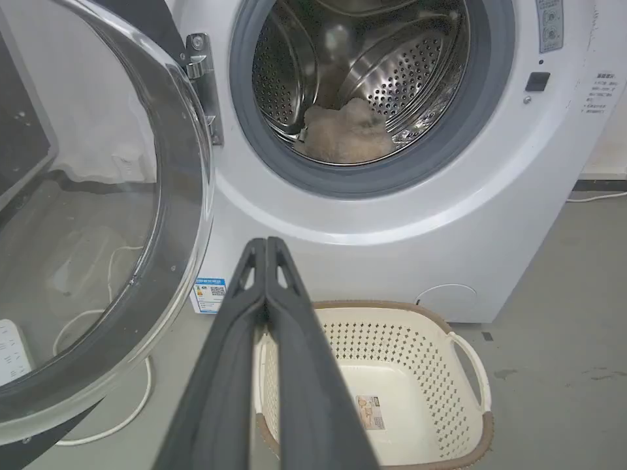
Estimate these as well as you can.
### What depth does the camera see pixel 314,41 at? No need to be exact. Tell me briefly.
Close to 0.69 m.

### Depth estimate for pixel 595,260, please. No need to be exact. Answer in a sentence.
That's 0.87 m.

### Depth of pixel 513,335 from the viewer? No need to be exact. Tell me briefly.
Around 0.70 m.

